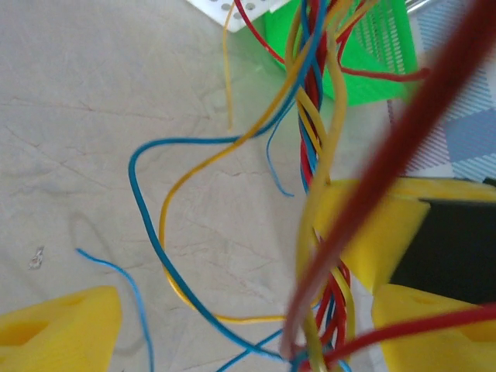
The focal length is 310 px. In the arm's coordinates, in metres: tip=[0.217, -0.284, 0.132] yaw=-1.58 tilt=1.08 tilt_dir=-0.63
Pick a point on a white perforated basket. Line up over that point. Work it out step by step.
White perforated basket: at (218, 13)
Going straight down, the gripper lands at: (92, 299)
Error right in the picture ≈ 0.063 m
Error up in the picture ≈ 0.244 m
Picture right, in the arm's axes = (cos(yaw), sin(yaw)) = (cos(-1.58), sin(-1.58)) = (-0.009, -1.000)
Picture up, in the arm's axes = (-sin(yaw), cos(yaw)) = (1.000, -0.009)
Move = error right · picture right + error up · picture up = 0.063 · (-0.009, -1.000) + 0.244 · (1.000, -0.009) = (0.243, -0.065) m
Target = tip + move = (0.217, -0.284) + (0.243, -0.065) = (0.460, -0.349) m
Distance to move = √(0.243² + (-0.065)²) = 0.252 m
Already lined up (within 0.02 m)? 0.252 ≥ 0.02, so no
